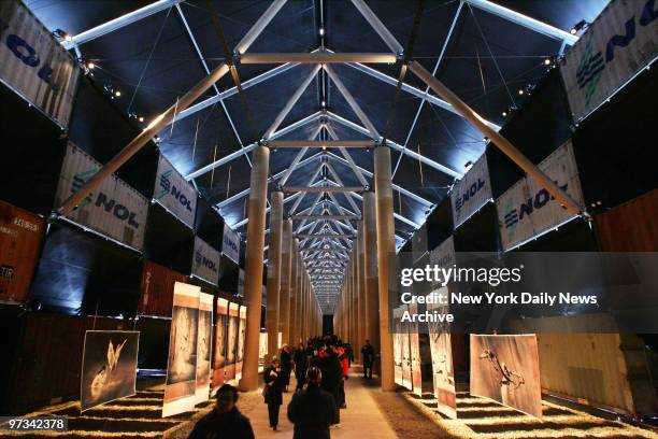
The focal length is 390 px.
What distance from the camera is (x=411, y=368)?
14.0 meters

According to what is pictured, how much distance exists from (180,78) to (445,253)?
1922 centimetres

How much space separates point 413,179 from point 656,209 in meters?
18.3

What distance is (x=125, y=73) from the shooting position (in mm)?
15891

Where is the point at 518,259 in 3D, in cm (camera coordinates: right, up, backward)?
(883, -188, -1816)

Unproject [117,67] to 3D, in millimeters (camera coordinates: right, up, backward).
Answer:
(-8367, 6025, -15461)

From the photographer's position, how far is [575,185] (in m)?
12.9

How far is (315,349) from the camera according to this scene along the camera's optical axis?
2375 cm

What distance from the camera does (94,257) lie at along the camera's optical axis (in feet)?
55.9

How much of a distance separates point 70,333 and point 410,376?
11.7 m

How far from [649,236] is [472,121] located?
604 centimetres

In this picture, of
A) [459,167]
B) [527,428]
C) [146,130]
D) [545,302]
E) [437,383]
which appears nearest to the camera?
[527,428]

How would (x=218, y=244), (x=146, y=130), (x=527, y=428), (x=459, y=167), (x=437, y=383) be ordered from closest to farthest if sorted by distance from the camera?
(x=527, y=428) < (x=437, y=383) < (x=146, y=130) < (x=459, y=167) < (x=218, y=244)

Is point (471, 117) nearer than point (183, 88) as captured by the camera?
Yes

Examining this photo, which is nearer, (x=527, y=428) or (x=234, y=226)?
(x=527, y=428)

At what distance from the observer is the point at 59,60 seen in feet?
40.8

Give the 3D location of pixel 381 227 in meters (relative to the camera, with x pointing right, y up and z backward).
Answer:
(2.60, -0.40, -19.44)

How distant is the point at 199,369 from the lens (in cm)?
1009

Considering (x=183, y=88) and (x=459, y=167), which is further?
(x=459, y=167)

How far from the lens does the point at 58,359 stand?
12.3m

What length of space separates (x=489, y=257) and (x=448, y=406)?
1646cm

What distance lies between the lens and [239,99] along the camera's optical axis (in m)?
20.6

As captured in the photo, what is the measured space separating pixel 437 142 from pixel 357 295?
23.2m
